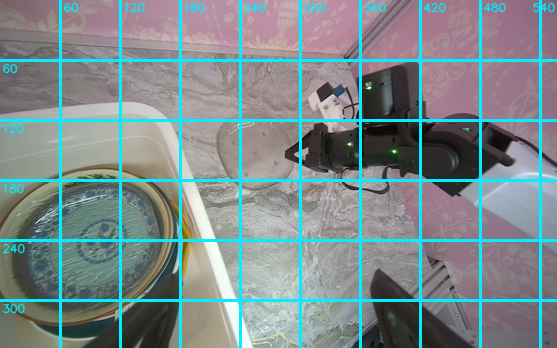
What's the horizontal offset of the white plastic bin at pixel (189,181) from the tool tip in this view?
It's 0.10 metres to the left.
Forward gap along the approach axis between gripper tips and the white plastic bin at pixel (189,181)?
Around 0.13 metres forward.
